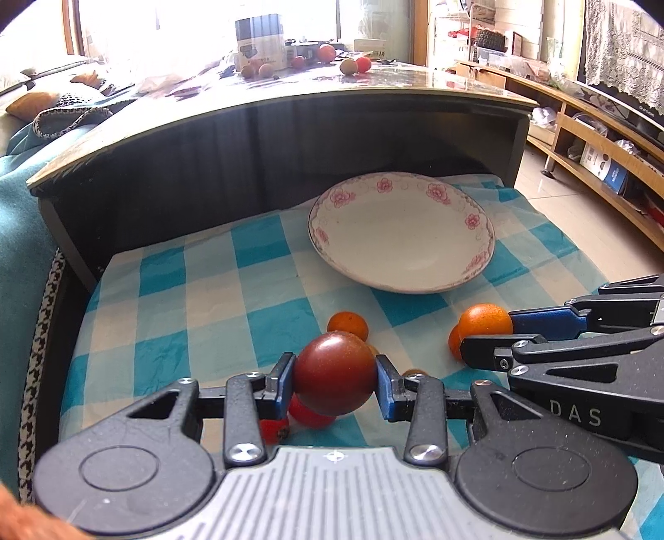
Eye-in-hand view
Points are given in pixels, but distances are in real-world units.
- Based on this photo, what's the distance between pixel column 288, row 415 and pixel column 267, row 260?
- 16.0 cm
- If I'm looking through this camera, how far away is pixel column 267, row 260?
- 30.7 cm
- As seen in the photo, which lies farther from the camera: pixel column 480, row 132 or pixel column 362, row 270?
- pixel column 480, row 132
